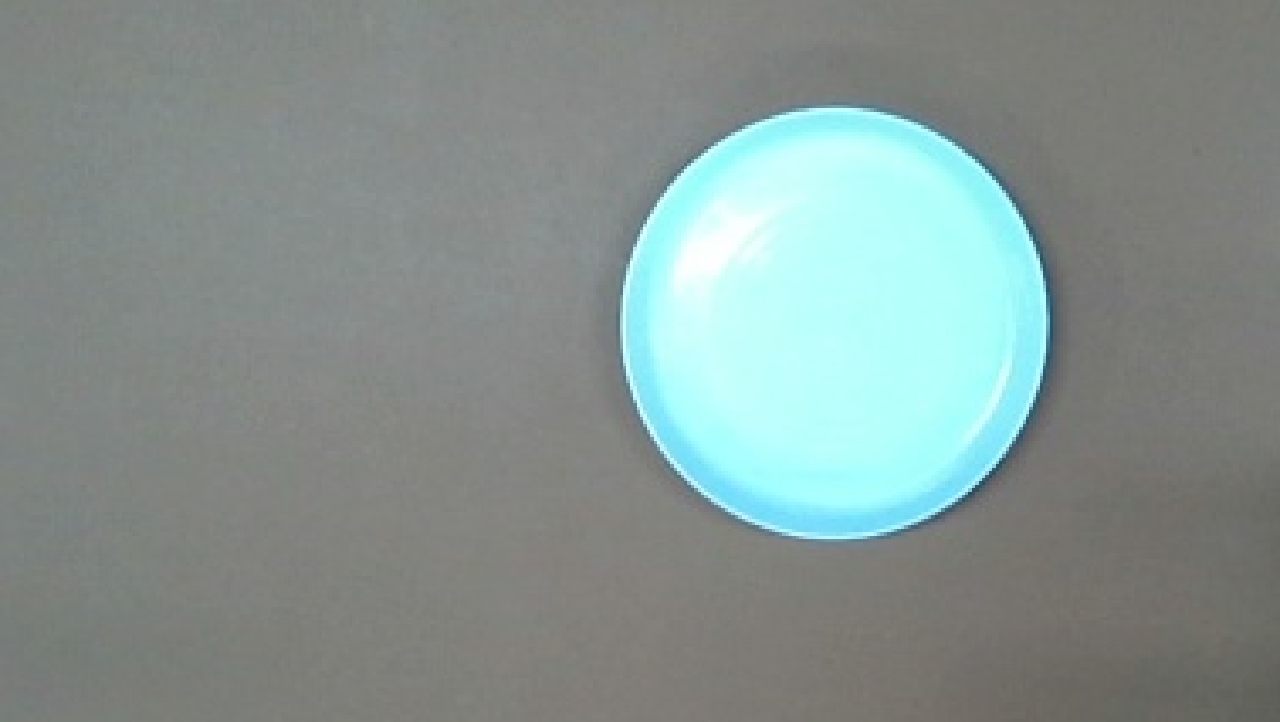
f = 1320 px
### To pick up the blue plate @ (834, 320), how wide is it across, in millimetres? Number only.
188

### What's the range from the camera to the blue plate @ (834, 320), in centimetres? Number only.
58.1

